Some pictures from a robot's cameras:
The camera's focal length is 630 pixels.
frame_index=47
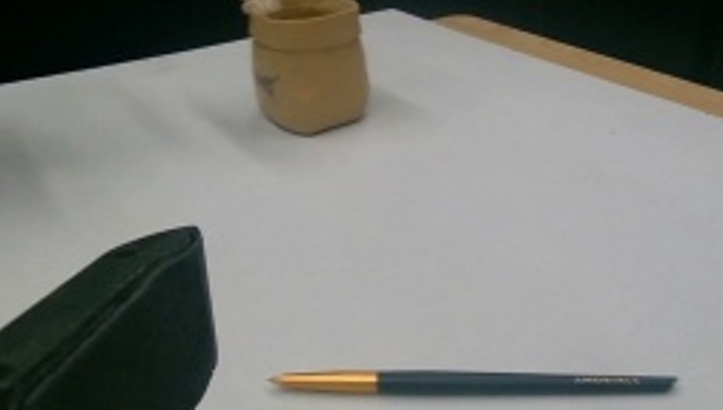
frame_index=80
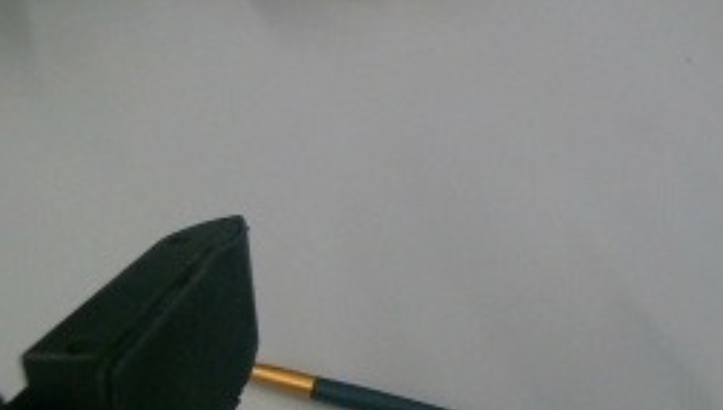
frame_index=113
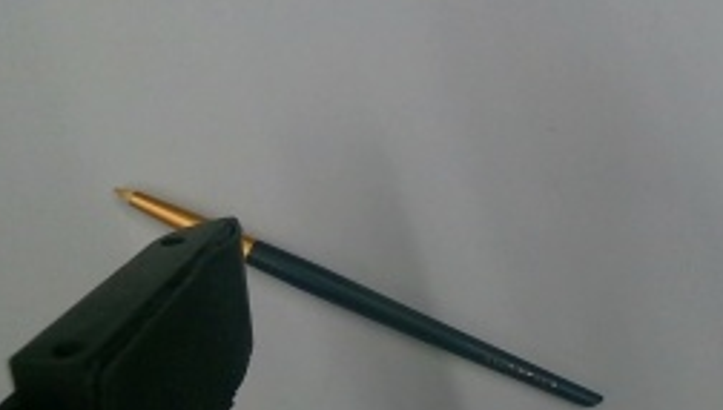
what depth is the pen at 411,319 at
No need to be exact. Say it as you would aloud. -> eighteen centimetres
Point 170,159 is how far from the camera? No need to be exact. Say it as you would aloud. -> nineteen centimetres
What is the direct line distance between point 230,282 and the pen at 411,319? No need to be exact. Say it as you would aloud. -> ten centimetres
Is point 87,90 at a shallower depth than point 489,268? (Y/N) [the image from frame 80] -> N
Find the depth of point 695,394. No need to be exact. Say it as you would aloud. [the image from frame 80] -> twenty-one centimetres
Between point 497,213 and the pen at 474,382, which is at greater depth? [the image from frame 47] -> point 497,213
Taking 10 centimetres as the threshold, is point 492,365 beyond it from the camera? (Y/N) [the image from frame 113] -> Y
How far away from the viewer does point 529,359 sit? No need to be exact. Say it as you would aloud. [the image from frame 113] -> eighteen centimetres
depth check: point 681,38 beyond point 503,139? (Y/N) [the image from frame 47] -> Y
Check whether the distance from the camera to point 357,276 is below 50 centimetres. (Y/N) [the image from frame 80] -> Y
